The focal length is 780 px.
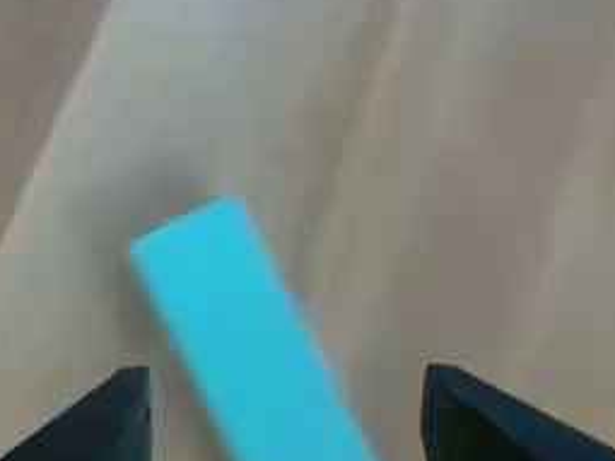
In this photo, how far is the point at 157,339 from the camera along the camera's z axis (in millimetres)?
192

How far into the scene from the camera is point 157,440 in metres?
0.188

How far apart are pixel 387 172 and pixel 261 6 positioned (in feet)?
0.183

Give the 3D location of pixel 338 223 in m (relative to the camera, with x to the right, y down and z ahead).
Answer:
(0.008, -0.002, 0.209)

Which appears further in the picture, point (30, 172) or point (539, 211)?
point (539, 211)

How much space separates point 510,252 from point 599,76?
6.0cm

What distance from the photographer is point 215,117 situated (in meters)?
0.204

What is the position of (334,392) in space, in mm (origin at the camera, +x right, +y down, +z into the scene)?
(6, 38, 186)

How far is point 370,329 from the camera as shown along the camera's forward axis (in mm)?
207

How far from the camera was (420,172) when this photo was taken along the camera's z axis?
21.7 cm

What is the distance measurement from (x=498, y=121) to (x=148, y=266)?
10.8 cm

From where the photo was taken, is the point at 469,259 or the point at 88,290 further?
the point at 469,259

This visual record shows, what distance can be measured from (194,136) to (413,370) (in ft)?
0.275

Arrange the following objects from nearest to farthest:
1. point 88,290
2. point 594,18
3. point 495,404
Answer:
1. point 495,404
2. point 88,290
3. point 594,18

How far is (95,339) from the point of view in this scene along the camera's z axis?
0.616ft

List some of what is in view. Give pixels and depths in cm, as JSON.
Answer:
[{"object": "teal bar", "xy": [266, 389], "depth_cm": 18.1}]

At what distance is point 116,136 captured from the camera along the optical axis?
19.7cm

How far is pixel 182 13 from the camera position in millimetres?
206
